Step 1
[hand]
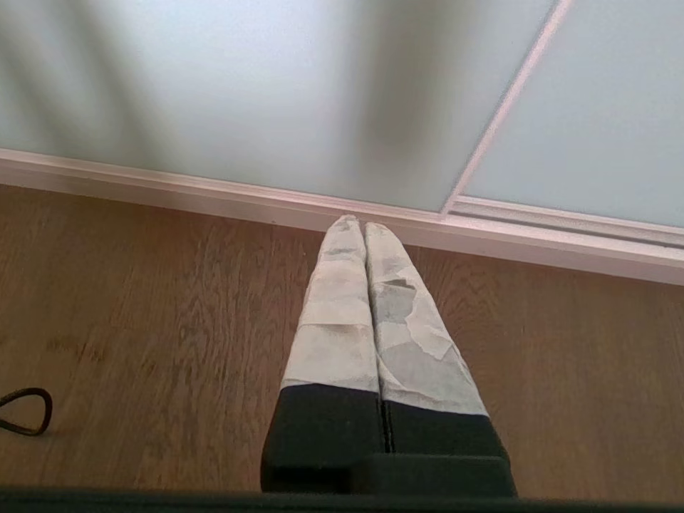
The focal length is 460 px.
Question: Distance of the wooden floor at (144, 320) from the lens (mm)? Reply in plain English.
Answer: The wooden floor at (144, 320) sits 688 millimetres from the camera.

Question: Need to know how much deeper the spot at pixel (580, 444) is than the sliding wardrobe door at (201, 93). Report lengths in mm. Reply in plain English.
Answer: Seen from the camera, the spot at pixel (580, 444) lies further off than the sliding wardrobe door at (201, 93) by about 151 millimetres.

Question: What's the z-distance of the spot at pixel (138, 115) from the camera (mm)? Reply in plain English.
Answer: The range from the camera to the spot at pixel (138, 115) is 594 millimetres.

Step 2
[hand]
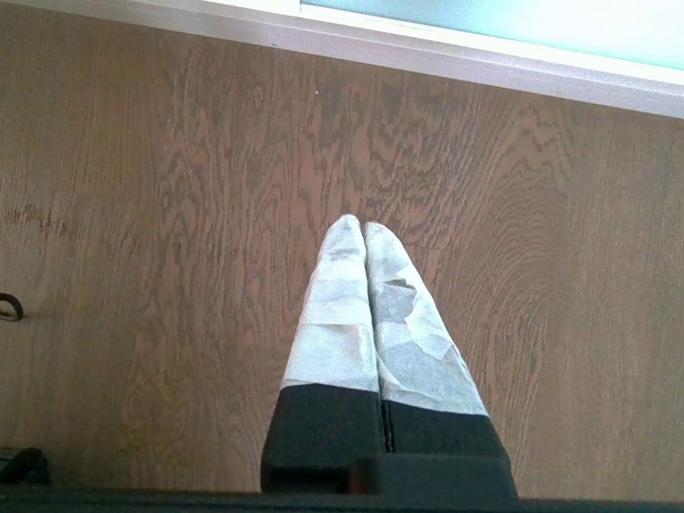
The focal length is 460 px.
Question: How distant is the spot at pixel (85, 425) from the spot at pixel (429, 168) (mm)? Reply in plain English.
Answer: The distance separating the spot at pixel (429, 168) and the spot at pixel (85, 425) is roughly 539 millimetres.

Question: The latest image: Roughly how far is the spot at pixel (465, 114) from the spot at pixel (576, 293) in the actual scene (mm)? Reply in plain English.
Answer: Between the spot at pixel (465, 114) and the spot at pixel (576, 293), the distance is 273 millimetres.

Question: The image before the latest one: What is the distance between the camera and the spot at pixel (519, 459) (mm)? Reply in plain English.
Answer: The estimated depth of the spot at pixel (519, 459) from the camera is 675 millimetres.

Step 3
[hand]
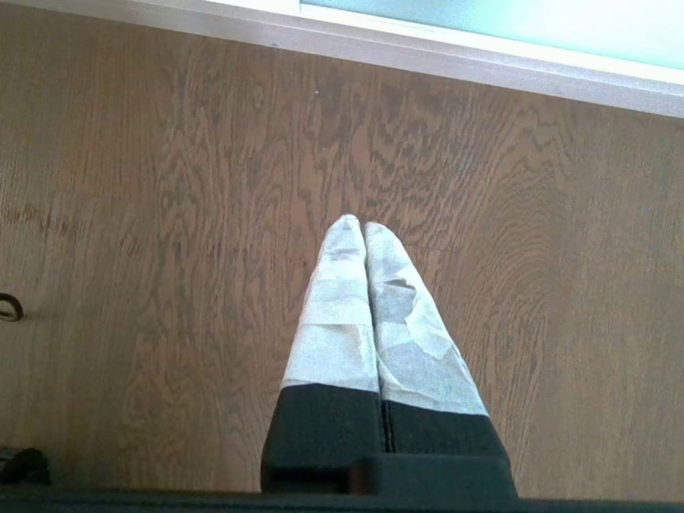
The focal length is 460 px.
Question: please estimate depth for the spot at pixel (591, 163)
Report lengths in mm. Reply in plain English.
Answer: The z-distance from the camera to the spot at pixel (591, 163) is 603 millimetres.

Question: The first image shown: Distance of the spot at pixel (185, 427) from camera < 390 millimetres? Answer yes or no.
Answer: no

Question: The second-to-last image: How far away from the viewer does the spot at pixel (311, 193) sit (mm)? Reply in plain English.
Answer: The camera is separated from the spot at pixel (311, 193) by 571 millimetres.

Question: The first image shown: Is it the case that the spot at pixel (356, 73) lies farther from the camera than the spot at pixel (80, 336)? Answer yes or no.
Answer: no

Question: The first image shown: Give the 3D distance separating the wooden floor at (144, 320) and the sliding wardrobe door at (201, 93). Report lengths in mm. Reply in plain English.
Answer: Straight-line distance, the wooden floor at (144, 320) to the sliding wardrobe door at (201, 93): 356 millimetres.

